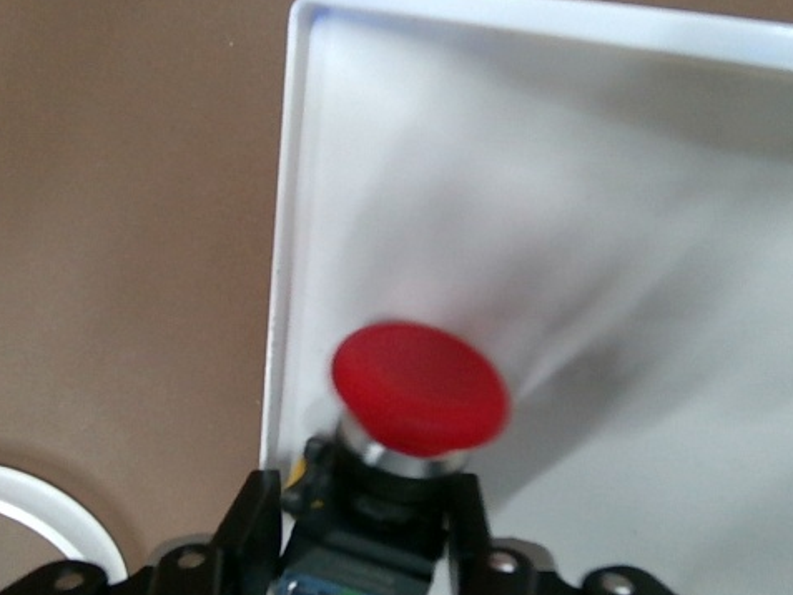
A gripper closing on the red-capped button near (x=416, y=386) needs an opening of about 3.7 centimeters.
The red-capped button near (x=416, y=386) appears at a camera distance of 13.8 centimeters.
